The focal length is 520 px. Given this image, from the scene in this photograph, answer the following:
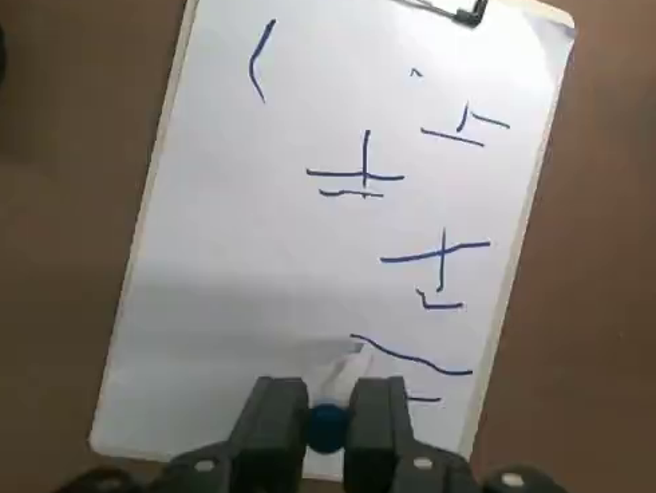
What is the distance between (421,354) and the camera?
311mm

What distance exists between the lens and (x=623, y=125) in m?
0.32

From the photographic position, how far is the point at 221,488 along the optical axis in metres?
0.10

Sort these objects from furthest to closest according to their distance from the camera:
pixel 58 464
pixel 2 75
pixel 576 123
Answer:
pixel 576 123 → pixel 58 464 → pixel 2 75

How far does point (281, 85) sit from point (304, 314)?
0.13m

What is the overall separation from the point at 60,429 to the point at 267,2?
25.3 centimetres

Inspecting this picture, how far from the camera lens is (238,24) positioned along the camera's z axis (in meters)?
0.28

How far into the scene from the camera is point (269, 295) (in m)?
0.29

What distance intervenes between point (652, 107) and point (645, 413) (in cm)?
20.8

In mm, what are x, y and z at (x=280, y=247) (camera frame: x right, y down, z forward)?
(-26, 0, 292)

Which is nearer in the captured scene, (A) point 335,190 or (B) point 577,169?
(A) point 335,190

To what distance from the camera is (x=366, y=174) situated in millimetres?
295

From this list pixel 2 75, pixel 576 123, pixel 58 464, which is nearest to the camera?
pixel 2 75

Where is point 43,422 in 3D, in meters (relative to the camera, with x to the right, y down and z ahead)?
(-0.149, 0.093, 0.282)

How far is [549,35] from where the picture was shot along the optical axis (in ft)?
1.00

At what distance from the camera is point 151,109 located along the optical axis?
0.907 feet

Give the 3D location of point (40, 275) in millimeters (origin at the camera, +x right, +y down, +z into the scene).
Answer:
(-147, 15, 276)

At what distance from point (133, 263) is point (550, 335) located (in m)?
0.26

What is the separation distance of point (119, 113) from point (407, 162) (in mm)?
157

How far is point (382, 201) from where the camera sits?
298 millimetres

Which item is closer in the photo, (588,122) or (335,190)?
(335,190)

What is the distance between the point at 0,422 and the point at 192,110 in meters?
0.19

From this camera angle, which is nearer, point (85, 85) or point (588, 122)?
point (85, 85)
